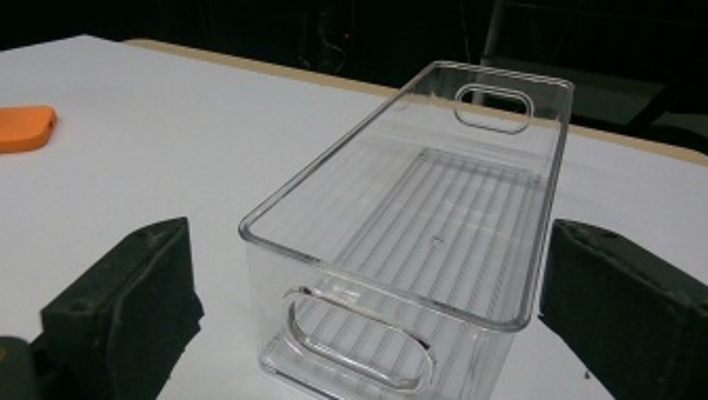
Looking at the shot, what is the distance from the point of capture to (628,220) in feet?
1.064

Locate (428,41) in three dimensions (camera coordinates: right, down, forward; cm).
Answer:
(29.8, -63.9, 187.7)

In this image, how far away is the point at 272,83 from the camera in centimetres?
51.9

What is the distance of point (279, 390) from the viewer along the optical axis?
18.8 cm

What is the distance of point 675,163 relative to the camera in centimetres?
40.4

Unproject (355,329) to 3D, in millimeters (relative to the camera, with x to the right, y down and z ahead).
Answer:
(0, 61, 215)

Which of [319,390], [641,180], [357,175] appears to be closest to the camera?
[319,390]

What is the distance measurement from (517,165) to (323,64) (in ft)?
6.059

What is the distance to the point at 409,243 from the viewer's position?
0.279m

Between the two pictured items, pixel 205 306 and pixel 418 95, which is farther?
pixel 418 95

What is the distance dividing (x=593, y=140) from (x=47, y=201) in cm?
45.1

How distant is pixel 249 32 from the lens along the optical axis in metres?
1.663

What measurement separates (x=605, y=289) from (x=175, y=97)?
46.1 cm

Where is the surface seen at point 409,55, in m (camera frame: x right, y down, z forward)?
(0.231, -0.603, 1.951)

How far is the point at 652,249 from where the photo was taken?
29.8cm

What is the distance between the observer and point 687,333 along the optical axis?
0.066 meters

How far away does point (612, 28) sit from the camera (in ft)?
5.359

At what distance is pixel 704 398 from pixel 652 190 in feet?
1.129

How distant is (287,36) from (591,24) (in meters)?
1.076

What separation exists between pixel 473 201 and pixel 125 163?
26.1 cm

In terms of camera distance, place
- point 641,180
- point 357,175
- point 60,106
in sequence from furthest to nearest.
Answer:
point 60,106 → point 641,180 → point 357,175

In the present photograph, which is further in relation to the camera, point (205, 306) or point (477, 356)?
point (205, 306)

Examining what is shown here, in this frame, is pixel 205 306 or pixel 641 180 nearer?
pixel 205 306
